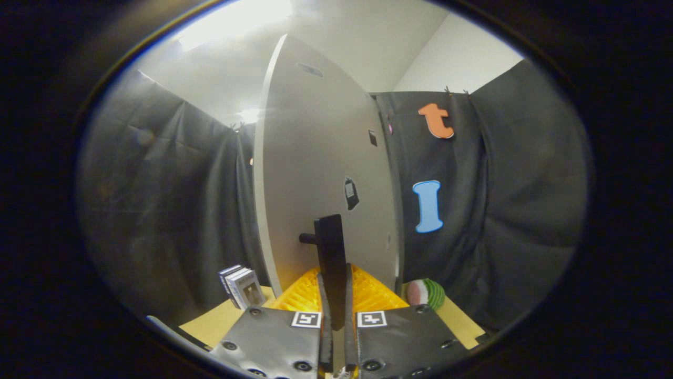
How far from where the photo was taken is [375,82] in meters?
1.751

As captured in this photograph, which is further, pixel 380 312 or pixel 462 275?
pixel 462 275

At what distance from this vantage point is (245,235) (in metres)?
0.942

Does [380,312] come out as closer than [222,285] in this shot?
Yes

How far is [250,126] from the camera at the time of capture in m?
1.037

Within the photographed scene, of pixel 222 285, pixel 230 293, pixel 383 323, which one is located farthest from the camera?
pixel 222 285

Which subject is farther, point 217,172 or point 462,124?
point 217,172

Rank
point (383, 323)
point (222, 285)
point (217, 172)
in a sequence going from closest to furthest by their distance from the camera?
point (383, 323)
point (222, 285)
point (217, 172)

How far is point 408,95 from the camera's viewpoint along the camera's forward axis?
0.819 m

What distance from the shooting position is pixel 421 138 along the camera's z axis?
0.817m

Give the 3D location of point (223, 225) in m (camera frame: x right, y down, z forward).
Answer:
(-0.698, 0.199, 0.841)

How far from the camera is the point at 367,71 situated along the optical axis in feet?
4.963

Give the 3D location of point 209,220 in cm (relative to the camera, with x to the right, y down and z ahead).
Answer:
(-74.0, 15.4, 75.5)

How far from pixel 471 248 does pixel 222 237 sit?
146.9cm

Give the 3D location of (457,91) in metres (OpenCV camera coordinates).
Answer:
(0.774, -0.803, 0.732)

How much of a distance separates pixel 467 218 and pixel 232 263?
54.81 inches

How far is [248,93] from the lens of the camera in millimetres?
1296

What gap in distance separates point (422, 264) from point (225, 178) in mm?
1347

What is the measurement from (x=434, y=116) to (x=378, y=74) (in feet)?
4.726

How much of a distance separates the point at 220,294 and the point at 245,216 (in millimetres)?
602

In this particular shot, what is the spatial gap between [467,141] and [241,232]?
1.492 metres

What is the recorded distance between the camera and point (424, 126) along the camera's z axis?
80.4 cm

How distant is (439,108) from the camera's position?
2.486 feet
